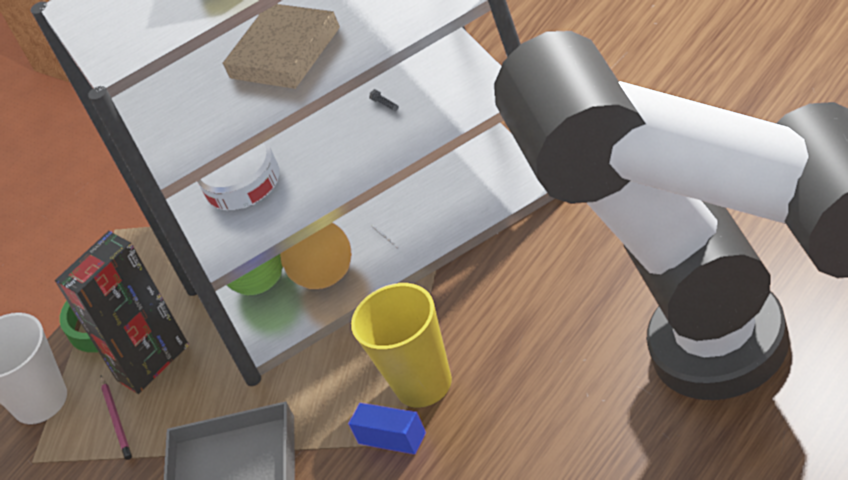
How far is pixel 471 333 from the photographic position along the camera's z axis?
2.119 meters

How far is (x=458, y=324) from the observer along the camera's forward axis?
213.3 cm

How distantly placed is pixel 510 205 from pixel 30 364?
54.5 centimetres

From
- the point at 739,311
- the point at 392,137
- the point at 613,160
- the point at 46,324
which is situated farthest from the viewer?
the point at 46,324

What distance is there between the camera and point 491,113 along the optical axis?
2114mm

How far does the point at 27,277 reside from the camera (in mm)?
3789

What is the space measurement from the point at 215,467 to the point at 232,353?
0.121 m

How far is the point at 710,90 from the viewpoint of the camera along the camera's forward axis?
2.269 m

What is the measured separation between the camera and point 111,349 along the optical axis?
2144 mm

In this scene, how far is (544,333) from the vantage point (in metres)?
2.089

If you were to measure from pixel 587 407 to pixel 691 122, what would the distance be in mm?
400

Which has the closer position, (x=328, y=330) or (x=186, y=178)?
(x=186, y=178)

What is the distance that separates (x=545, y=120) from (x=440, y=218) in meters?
0.543

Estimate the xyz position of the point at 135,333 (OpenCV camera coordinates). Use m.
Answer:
(-0.309, 0.100, 2.161)

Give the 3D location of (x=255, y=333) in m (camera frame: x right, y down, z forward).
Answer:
(-0.183, 0.102, 2.189)

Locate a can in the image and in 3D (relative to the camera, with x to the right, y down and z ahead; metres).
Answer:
(242, 180), at (-0.189, -0.062, 2.101)

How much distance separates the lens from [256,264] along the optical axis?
6.806ft

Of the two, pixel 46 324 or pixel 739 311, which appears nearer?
pixel 739 311
